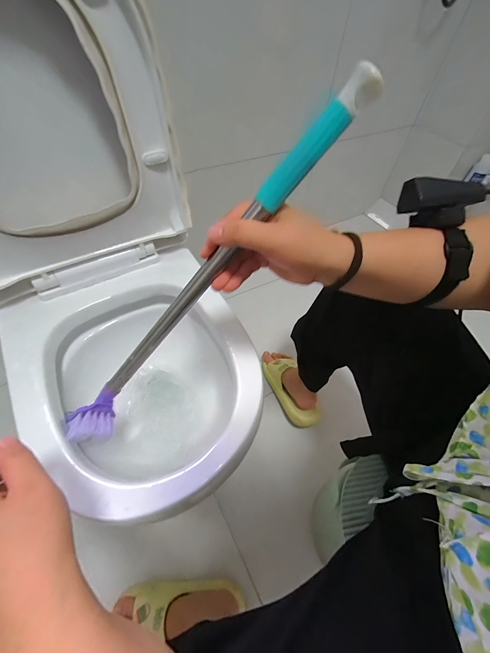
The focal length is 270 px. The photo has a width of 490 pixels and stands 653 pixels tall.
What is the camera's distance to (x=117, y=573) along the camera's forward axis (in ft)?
1.758

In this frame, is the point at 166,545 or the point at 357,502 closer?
the point at 357,502

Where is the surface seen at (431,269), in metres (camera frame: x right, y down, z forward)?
(0.177, -0.054, 0.255)

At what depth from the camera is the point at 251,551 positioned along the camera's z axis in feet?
2.008

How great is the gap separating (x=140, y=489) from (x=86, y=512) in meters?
0.058

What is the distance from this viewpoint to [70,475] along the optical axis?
0.325m

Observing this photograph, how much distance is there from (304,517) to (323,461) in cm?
14.0

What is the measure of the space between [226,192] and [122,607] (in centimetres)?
95.1

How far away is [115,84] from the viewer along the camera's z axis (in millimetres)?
353

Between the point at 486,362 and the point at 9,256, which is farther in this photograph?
the point at 9,256

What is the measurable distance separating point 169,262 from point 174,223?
8.4 cm

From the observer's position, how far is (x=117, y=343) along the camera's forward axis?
0.546m

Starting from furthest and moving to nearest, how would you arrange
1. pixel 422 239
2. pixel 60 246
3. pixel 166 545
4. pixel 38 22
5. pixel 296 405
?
pixel 296 405, pixel 166 545, pixel 60 246, pixel 38 22, pixel 422 239

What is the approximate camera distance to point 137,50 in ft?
1.182

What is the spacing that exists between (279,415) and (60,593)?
66.1 centimetres

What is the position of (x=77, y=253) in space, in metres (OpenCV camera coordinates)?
(-0.338, -0.147, 0.542)

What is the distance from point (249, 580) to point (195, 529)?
0.498ft

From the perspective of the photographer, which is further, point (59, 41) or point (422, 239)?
point (59, 41)

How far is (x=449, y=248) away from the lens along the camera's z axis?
252 millimetres

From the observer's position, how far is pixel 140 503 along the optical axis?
304 millimetres

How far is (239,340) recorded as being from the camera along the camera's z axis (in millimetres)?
444

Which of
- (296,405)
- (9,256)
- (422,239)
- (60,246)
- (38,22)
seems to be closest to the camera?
(422,239)

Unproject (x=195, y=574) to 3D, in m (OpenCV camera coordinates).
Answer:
(-0.105, 0.522, 0.565)
